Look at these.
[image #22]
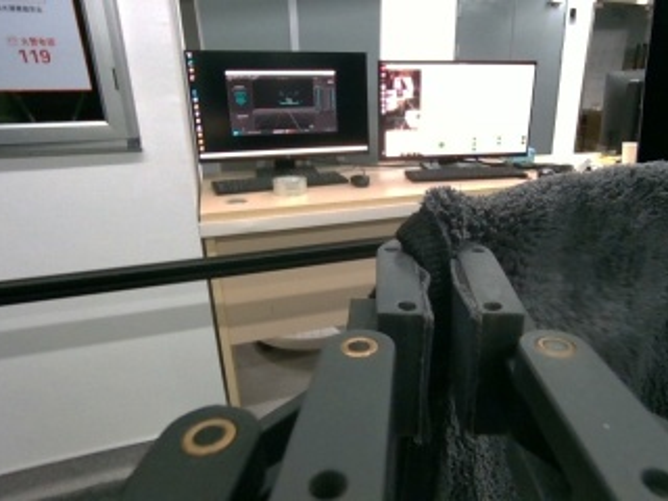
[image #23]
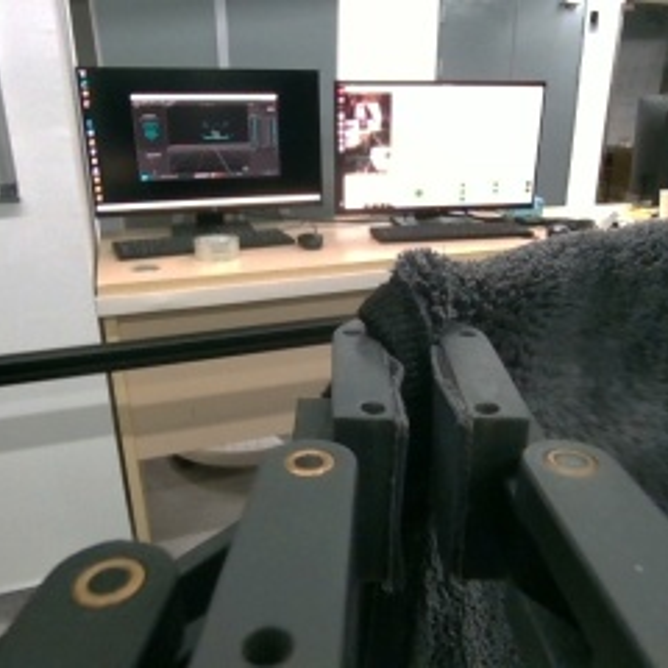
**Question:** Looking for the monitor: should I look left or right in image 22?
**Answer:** right

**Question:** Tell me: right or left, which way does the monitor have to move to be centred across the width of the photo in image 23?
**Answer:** left

